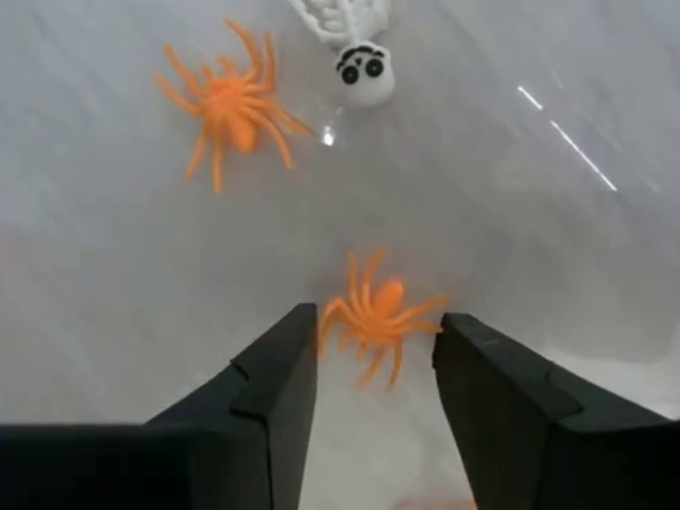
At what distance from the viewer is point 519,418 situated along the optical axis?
0.068 meters

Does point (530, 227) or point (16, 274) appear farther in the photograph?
point (16, 274)

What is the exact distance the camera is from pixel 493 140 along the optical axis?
0.094 meters

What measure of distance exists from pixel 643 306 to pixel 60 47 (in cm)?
14.1

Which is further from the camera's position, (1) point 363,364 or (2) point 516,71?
(1) point 363,364

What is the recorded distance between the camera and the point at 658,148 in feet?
0.296

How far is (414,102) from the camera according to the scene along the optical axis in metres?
0.095

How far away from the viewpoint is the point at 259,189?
10.4 centimetres

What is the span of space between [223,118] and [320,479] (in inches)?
3.71

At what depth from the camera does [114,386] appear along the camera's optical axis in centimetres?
12.4

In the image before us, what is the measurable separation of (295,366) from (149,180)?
61mm

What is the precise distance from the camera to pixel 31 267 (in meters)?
0.118

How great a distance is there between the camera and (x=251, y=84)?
97 millimetres

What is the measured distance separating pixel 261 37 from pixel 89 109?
0.044 meters

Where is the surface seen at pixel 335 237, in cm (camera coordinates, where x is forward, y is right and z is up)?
(10.4, -0.1, 0.4)

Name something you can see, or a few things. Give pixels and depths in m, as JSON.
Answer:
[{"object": "small orange spider", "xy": [377, 315], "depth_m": 0.107}]

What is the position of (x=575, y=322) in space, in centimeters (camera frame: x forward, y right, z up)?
(10.2, 5.2, -1.5)
